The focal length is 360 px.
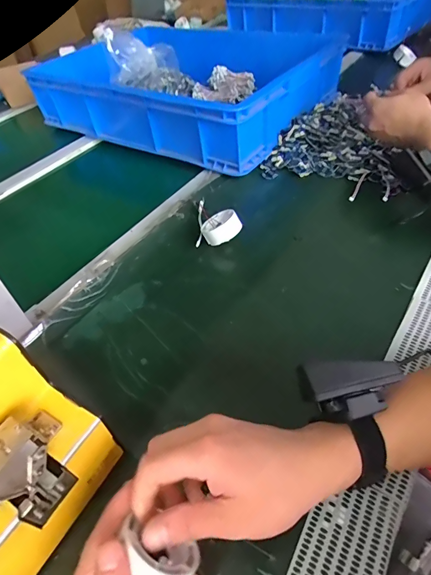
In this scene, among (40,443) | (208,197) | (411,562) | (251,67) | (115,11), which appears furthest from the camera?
(115,11)

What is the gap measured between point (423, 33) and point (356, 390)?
1.313 m

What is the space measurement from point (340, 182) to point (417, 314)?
289 mm

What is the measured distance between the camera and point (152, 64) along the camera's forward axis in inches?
31.24

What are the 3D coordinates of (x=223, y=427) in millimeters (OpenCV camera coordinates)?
(5, 97, 251)

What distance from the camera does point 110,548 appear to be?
0.707 feet

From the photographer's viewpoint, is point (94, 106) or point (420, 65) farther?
point (94, 106)

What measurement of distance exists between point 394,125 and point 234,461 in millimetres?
544

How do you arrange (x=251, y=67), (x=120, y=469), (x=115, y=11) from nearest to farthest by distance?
(x=120, y=469) < (x=251, y=67) < (x=115, y=11)

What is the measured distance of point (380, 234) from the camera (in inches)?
21.11

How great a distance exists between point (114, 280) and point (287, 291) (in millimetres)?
226

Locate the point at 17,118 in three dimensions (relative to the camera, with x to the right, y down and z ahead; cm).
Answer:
(-56.0, -47.9, 103.4)

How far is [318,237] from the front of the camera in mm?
530

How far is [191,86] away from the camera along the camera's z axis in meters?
0.839

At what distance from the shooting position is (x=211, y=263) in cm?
51.8

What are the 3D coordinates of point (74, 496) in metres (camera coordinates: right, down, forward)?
(-0.111, 0.165, 0.287)

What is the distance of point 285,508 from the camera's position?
226 mm

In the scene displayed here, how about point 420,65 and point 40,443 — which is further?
point 420,65

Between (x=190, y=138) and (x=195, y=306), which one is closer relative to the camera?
(x=195, y=306)

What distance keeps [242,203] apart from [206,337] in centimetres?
28.2

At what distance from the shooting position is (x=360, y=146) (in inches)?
26.32

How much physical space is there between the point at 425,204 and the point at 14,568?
25.13 inches

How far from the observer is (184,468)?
0.771ft
